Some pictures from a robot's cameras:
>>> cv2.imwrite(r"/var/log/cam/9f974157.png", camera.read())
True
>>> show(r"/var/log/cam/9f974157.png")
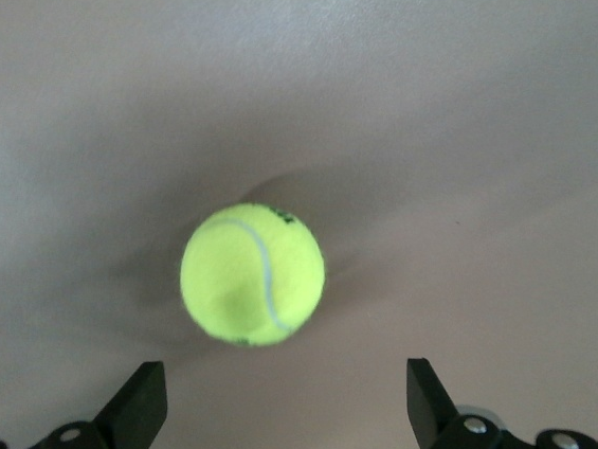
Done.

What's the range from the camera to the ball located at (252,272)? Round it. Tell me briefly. Around 18cm.
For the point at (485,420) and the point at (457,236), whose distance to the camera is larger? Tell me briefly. The point at (457,236), it's more distant.
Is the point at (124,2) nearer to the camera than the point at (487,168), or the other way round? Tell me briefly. Should be the point at (124,2).
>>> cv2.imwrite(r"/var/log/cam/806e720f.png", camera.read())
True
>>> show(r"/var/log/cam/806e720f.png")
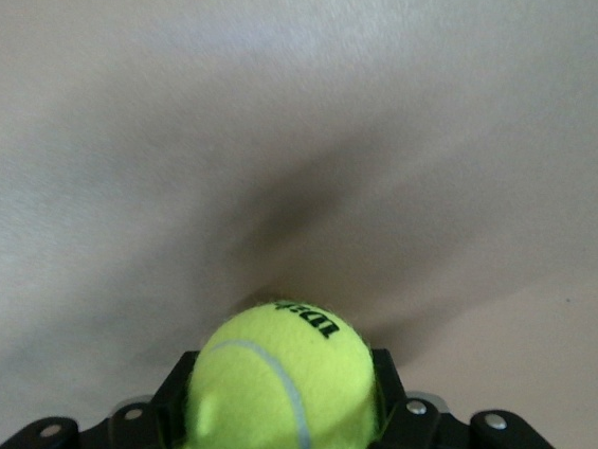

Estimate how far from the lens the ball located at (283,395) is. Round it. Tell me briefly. Depth: 12cm.
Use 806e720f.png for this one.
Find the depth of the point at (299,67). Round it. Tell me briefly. Looks like 14cm.
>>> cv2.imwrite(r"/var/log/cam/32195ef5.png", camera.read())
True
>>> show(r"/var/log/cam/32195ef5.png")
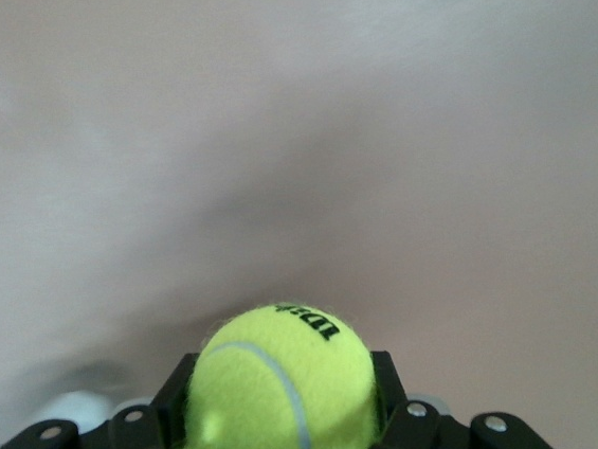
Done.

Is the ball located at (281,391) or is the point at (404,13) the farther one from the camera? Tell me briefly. The point at (404,13), by depth.
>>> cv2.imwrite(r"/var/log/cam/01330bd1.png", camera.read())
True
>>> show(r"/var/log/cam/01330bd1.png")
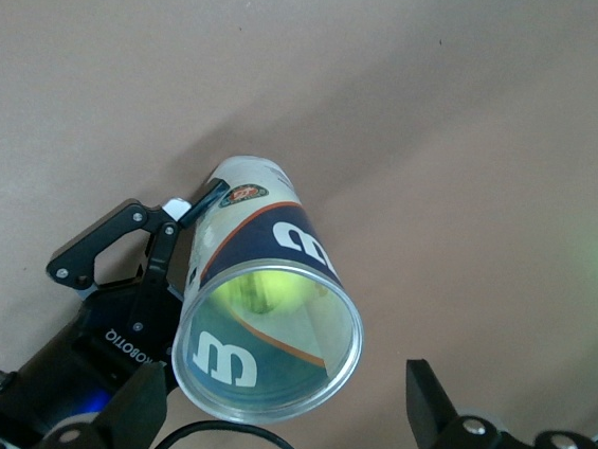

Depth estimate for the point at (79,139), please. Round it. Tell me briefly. About 31cm.
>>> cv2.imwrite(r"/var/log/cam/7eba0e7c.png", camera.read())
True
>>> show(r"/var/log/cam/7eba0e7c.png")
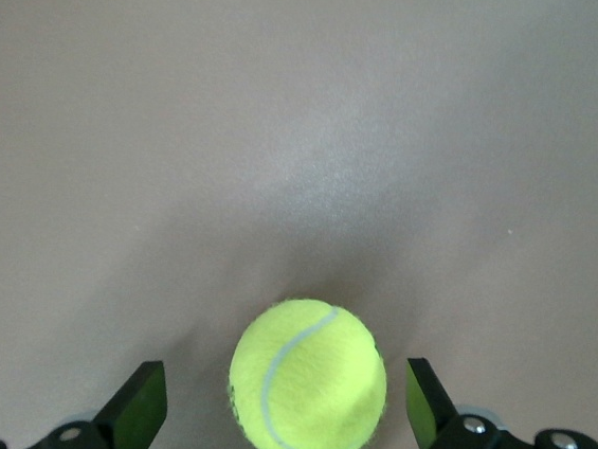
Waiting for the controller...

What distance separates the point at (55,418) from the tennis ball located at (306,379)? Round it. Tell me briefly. Somewhere around 14cm.
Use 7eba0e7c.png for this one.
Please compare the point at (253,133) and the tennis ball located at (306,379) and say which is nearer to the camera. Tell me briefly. The tennis ball located at (306,379) is nearer the lens.
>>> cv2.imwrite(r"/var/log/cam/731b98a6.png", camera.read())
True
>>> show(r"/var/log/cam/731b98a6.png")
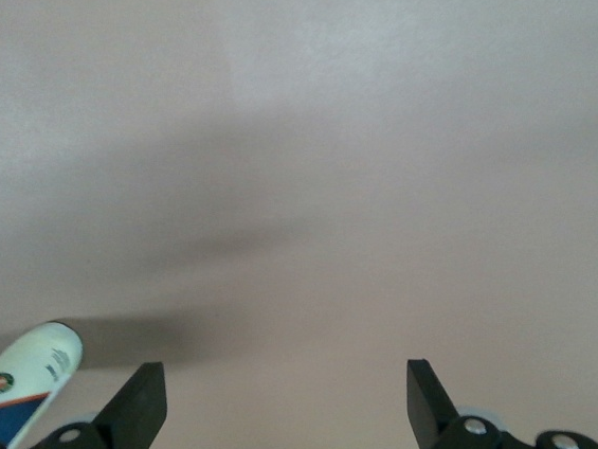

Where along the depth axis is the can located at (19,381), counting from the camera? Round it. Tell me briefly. Roughly 42cm.
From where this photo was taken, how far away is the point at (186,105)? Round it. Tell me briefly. Close to 44cm.
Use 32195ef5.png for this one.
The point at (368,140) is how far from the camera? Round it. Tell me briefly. Looks like 40cm.
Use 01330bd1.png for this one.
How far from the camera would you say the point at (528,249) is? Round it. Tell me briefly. About 43cm.
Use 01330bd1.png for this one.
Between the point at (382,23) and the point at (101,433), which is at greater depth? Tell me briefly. The point at (382,23), by depth.
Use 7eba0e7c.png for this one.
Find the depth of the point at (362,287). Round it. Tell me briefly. It's roughly 22cm from the lens.
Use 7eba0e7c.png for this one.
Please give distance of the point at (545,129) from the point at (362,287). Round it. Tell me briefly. Estimated: 13cm.
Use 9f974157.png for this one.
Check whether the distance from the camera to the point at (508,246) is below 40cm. Yes
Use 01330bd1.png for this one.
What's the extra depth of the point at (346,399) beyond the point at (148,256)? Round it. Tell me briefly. It's 23cm farther away.
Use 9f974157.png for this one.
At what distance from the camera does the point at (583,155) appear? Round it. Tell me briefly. About 22cm from the camera.
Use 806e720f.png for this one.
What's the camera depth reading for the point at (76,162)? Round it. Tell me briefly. The point at (76,162) sits about 15cm away.
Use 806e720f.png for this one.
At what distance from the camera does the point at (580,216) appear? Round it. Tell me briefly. Maybe 15cm.
